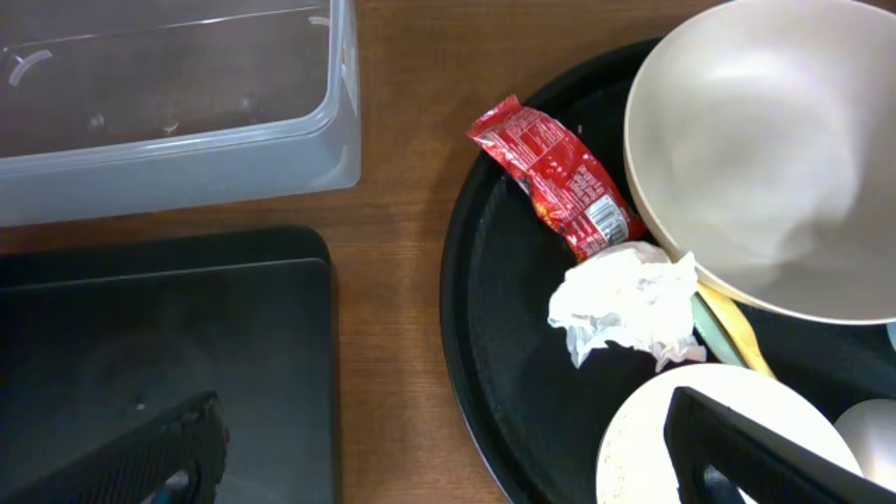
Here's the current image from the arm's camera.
Operator: After applying np.flipud to the image, which would appear higher, the red sachet wrapper located at (542, 154) or the white tissue located at (620, 300)?
Robot: The white tissue.
Operator: Is the statement 'the red sachet wrapper located at (542, 154) is to the left of the gripper, as the camera sees it' false or true?
Robot: False.
